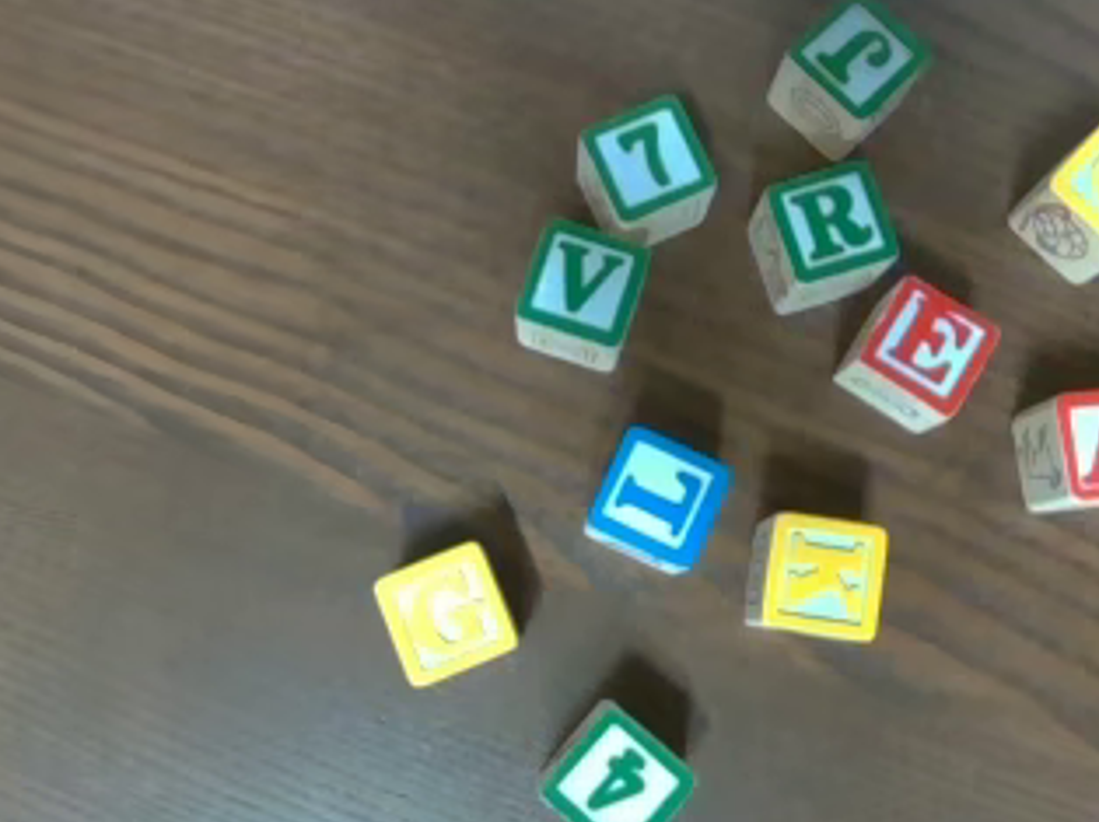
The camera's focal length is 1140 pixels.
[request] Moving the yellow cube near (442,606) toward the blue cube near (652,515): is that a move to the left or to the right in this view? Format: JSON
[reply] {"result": "right"}
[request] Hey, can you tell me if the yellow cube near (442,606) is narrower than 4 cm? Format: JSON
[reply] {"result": true}
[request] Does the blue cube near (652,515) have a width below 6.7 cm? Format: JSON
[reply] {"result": true}
